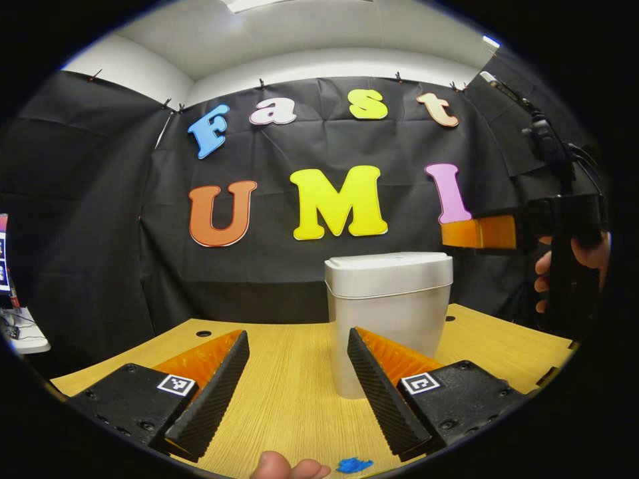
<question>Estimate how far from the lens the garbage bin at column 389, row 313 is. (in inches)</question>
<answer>9.9</answer>
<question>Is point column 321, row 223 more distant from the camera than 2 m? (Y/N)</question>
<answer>N.</answer>
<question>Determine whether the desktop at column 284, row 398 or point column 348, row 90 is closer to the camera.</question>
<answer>desktop at column 284, row 398</answer>
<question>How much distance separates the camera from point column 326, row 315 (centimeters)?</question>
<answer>67.1</answer>
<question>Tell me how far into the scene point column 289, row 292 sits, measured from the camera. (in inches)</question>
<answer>26.2</answer>
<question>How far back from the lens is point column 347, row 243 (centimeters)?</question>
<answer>70.2</answer>
